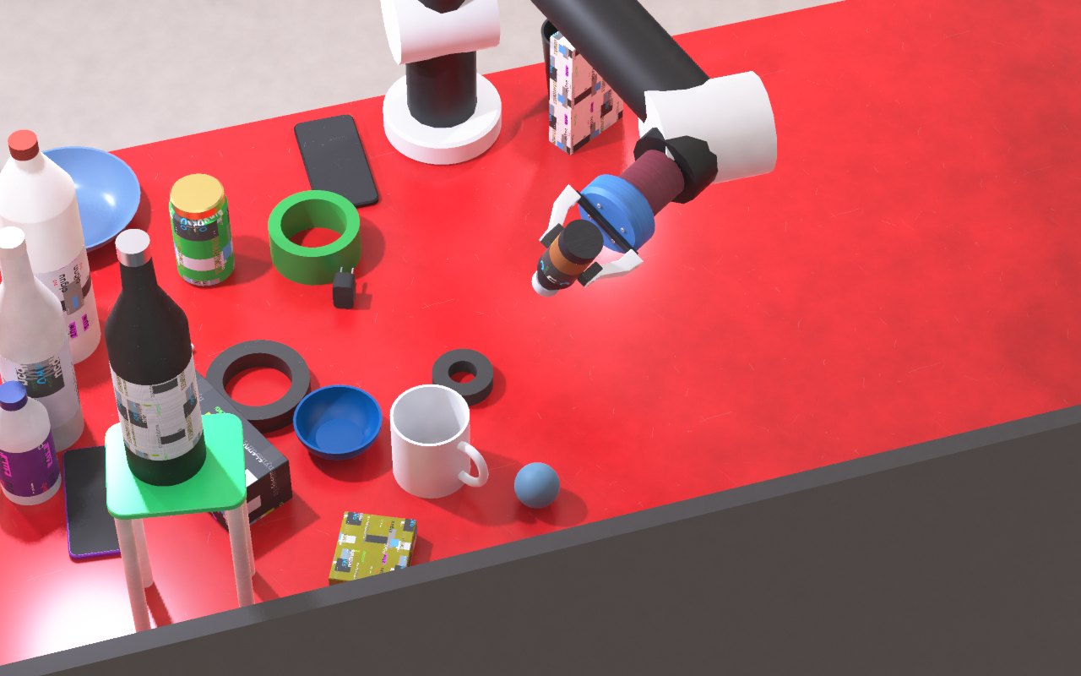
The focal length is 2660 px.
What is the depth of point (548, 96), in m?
3.228
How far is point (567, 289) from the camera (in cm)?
303.3
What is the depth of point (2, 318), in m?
2.725
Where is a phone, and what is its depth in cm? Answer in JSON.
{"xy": [336, 159], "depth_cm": 315.5}
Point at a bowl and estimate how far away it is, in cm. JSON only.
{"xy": [338, 422], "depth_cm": 289.9}
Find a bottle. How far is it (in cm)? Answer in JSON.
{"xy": [153, 372], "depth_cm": 240.5}
